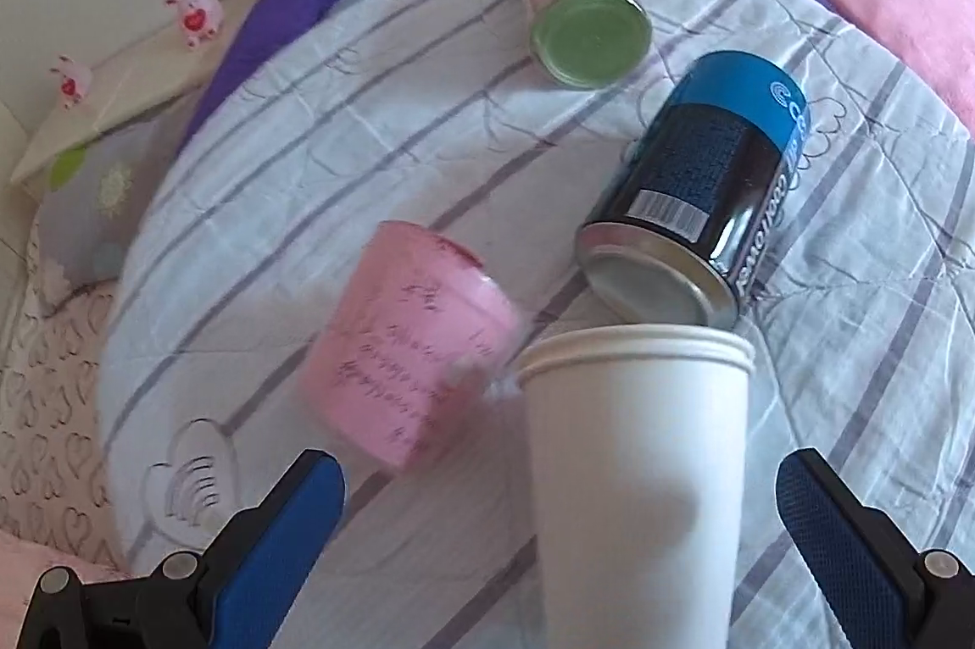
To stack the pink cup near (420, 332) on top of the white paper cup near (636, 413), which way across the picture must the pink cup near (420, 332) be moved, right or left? right
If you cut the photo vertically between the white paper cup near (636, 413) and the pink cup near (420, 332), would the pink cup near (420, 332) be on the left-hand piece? yes
